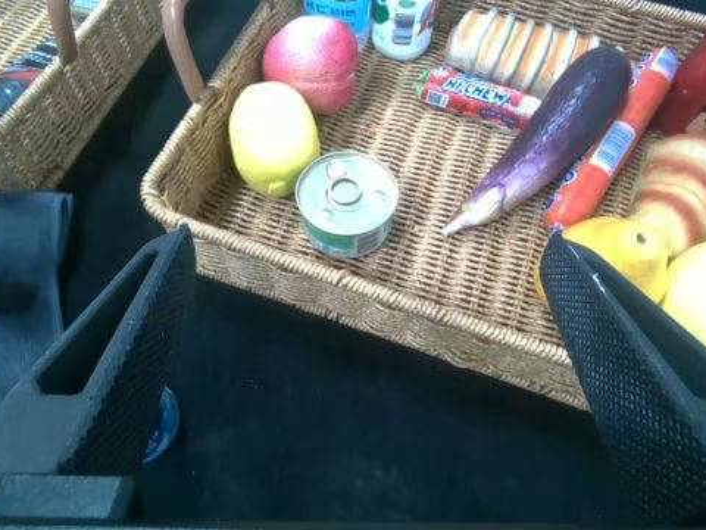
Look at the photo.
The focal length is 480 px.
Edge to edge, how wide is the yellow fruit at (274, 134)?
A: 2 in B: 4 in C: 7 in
A
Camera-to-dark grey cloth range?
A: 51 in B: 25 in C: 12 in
C
